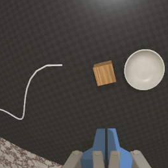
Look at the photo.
Input: Between the point at <51, 6> and the point at <54, 102>, what's closest to the camera?
Output: the point at <51, 6>
Input: Between the point at <8, 65> and the point at <96, 27>, what's closest to the camera?
Output: the point at <96, 27>
Input: Between the block @ <104, 73> and the point at <4, 150>, what's closest to the camera?
Output: the block @ <104, 73>
Input: What depth would a depth sensor at the camera report for the point at <141, 63>? No need to be exact.
Output: ~37 cm
